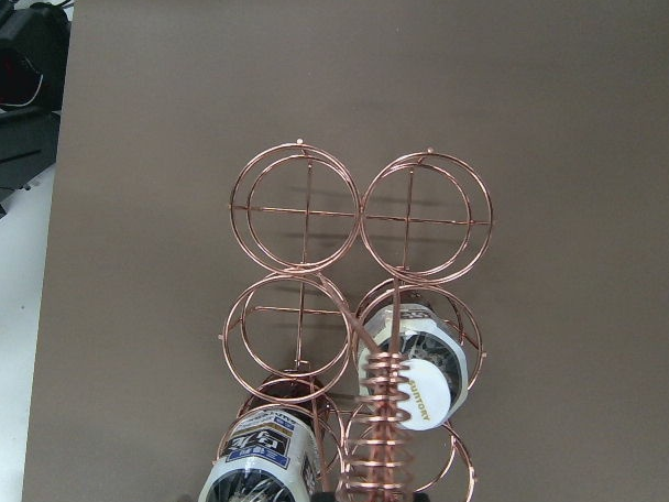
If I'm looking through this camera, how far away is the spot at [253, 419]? Approximately 35.2 cm.
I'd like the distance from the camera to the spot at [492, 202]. The depth is 46.6 cm.
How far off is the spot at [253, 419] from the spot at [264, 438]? About 3.0 cm apart.
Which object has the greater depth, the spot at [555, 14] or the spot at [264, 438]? The more distant is the spot at [555, 14].
